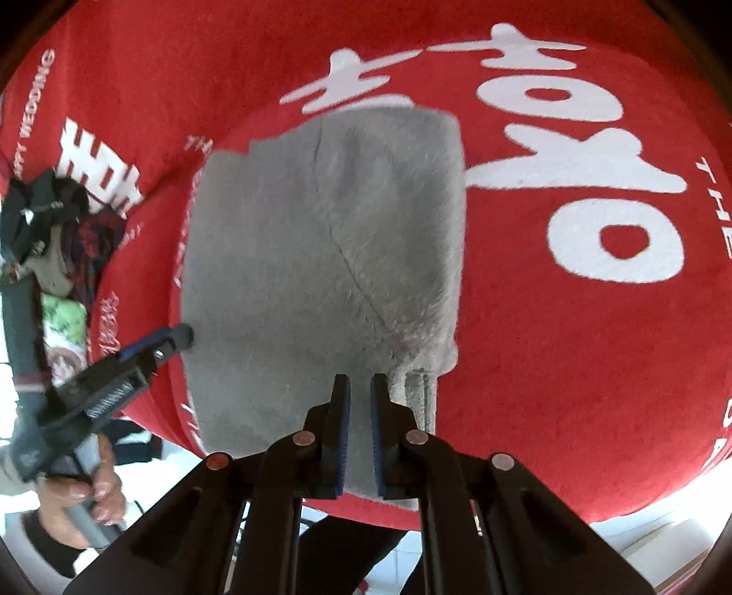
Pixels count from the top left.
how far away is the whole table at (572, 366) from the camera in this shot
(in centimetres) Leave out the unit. 11.2
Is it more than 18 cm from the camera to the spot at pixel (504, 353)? Nope.
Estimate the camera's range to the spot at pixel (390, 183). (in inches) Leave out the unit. 4.9
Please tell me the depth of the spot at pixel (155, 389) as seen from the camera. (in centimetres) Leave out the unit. 34.1
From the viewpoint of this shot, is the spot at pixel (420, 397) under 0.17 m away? Yep.
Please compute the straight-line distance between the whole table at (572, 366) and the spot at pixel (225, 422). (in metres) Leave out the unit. 0.222
